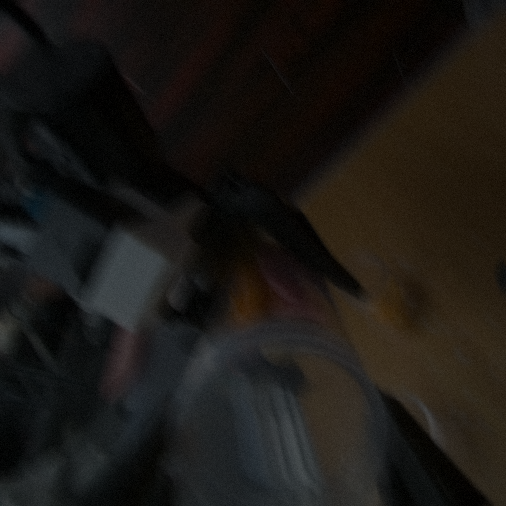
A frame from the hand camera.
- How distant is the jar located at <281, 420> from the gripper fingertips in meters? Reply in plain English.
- 0.012 meters, roughly.
